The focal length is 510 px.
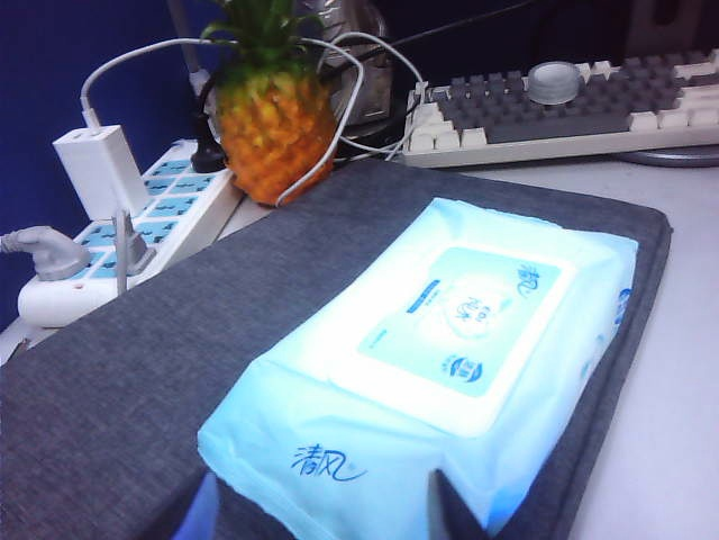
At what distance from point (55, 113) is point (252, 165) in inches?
6.10

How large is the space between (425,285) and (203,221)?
239 millimetres

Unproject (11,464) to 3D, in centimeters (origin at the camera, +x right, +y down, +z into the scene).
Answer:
(-16.3, 8.8, 23.2)

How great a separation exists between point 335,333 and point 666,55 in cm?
48.8

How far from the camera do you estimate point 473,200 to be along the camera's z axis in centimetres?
39.1

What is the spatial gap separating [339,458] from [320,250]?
0.673 feet

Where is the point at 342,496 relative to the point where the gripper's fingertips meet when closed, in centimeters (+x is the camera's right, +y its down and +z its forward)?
(0.1, 3.5, 7.1)

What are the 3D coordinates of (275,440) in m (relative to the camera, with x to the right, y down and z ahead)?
(-0.033, 0.060, 0.183)

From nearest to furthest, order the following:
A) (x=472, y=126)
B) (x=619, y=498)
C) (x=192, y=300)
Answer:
(x=619, y=498)
(x=192, y=300)
(x=472, y=126)

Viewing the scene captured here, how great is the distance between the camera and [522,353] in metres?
0.20

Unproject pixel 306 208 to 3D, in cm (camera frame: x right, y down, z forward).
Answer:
(-5.1, -5.0, 40.9)

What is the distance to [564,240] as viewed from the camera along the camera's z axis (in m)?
0.26

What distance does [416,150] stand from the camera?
47.5 cm

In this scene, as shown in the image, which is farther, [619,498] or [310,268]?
[310,268]

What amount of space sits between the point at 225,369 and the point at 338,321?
7.8 cm

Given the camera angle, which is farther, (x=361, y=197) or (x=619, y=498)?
(x=361, y=197)

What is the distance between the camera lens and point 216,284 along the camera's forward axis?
0.33m

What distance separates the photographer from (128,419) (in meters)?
0.25

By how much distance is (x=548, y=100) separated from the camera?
18.94 inches

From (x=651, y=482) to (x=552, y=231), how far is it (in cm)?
12.5

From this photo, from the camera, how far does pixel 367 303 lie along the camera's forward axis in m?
0.24

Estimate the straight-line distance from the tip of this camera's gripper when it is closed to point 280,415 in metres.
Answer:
0.10

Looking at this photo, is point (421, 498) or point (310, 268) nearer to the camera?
point (421, 498)

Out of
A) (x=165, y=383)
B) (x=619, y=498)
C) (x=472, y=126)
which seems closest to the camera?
(x=619, y=498)

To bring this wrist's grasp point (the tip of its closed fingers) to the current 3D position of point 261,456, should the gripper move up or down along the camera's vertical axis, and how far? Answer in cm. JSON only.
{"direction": "down", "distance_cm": 2.8}

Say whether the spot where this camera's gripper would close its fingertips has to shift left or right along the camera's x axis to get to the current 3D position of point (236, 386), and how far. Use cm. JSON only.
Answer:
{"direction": "left", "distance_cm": 4.3}

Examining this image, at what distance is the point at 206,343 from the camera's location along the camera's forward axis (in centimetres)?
28.7
